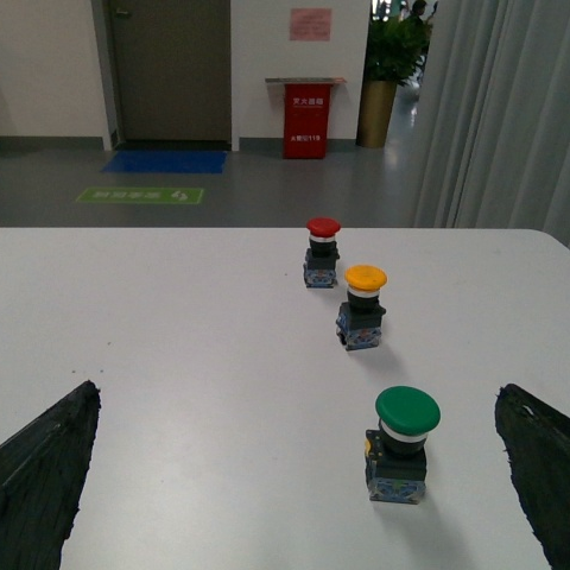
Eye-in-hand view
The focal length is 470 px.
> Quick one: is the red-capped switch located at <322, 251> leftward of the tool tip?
no
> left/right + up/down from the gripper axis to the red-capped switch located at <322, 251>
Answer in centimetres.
right by 7.0 and down by 15.5
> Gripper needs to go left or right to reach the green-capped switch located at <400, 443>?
right
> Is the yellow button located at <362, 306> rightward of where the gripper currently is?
yes
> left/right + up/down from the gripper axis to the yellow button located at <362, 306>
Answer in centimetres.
right by 9.0 and down by 15.2
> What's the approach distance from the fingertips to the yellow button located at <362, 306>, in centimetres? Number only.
28.0
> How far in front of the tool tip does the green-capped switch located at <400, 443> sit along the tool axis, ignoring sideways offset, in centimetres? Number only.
11.4
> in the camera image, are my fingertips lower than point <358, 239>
yes
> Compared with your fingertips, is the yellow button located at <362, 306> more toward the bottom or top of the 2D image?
top
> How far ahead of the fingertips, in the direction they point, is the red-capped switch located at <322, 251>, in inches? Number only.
15.7
